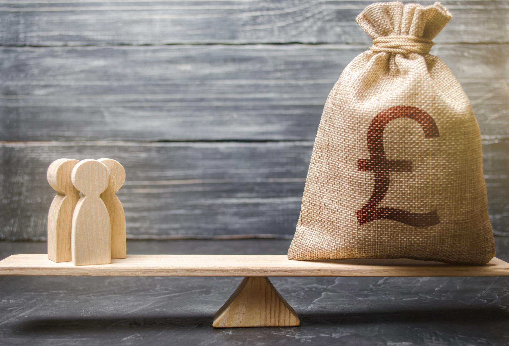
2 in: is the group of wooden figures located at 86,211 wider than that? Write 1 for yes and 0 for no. 0
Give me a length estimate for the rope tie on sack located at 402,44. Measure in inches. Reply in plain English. Somewhere around 1.3 in.
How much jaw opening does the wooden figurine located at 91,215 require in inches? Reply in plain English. Close to 0.7 in.
